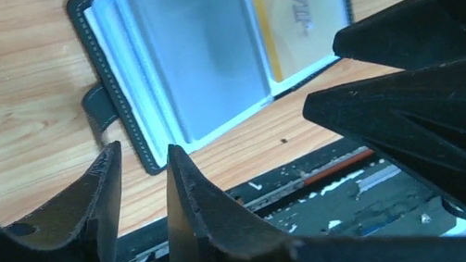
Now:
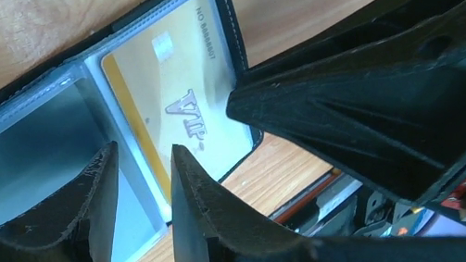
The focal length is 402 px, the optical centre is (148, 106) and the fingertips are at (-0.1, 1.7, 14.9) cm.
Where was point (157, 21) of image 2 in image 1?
out of view
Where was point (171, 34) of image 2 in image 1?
out of view
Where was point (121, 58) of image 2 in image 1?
out of view
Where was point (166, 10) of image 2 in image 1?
out of view
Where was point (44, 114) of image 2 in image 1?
out of view
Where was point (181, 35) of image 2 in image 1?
out of view
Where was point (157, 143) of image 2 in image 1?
[270, 19]
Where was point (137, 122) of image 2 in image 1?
out of view
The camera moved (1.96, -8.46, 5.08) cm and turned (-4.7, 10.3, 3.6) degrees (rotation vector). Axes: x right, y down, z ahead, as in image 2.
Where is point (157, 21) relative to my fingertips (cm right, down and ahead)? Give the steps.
Match in image 1: out of view, so can't triangulate
Depth ≈ 15.0 cm
Right of the camera = (x - centre x) × depth / focal length = (157 - 148) × 15.0 / 402 = 0.3 cm
Down from the camera = (y - centre y) × depth / focal length = (21 - 106) × 15.0 / 402 = -3.2 cm
Offset = (right, down, depth) - fingertips = (0.3, -3.2, 15.0) - (-0.1, 1.7, 14.9) = (0.4, -4.9, 0.1) cm
Is that point where the fingertips would close? no
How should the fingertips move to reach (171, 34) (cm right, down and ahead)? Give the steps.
Match in image 1: out of view, so can't triangulate
Depth ≈ 15.5 cm
Right of the camera = (x - centre x) × depth / focal length = (171 - 148) × 15.5 / 402 = 0.9 cm
Down from the camera = (y - centre y) × depth / focal length = (34 - 106) × 15.5 / 402 = -2.8 cm
Offset = (right, down, depth) - fingertips = (0.9, -2.8, 15.5) - (-0.1, 1.7, 14.9) = (1.0, -4.5, 0.6) cm
Is that point where the fingertips would close? no
